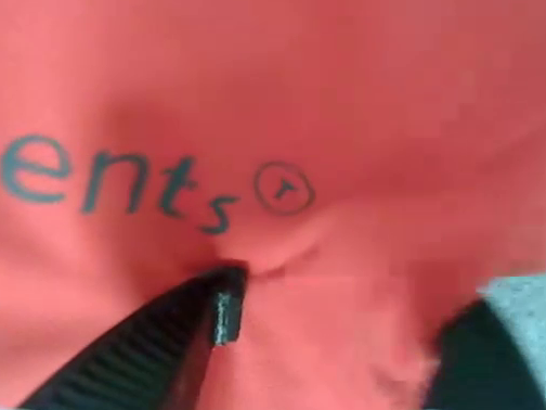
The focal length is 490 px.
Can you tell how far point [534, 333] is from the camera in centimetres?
14.1

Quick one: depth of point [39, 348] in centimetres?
13.3

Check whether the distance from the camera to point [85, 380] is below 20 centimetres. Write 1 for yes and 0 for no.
1

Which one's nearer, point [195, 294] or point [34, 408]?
point [34, 408]

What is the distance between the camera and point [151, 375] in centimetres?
9.0

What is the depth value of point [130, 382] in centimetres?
8.8

